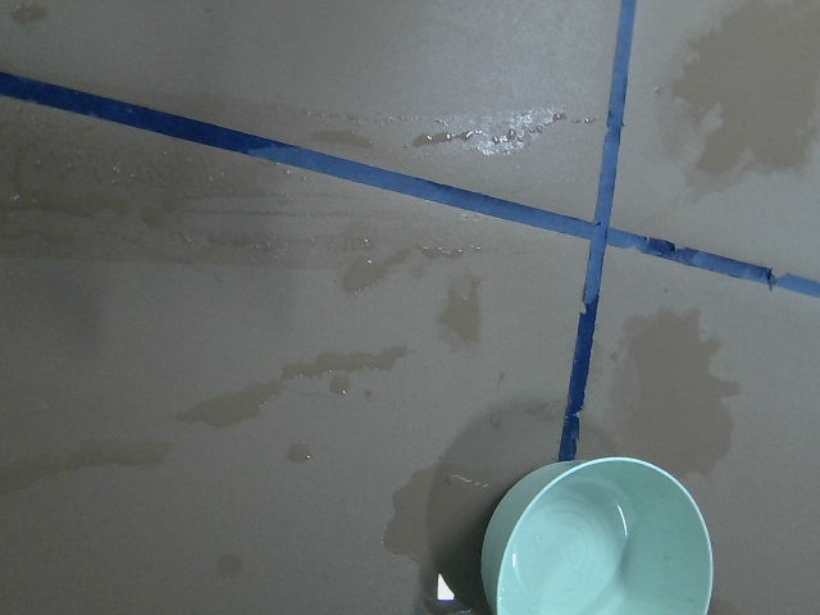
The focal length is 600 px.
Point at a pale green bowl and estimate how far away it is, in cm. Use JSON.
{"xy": [602, 537], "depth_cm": 32.4}
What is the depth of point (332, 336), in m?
0.29
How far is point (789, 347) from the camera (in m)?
0.37
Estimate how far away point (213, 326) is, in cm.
27.5
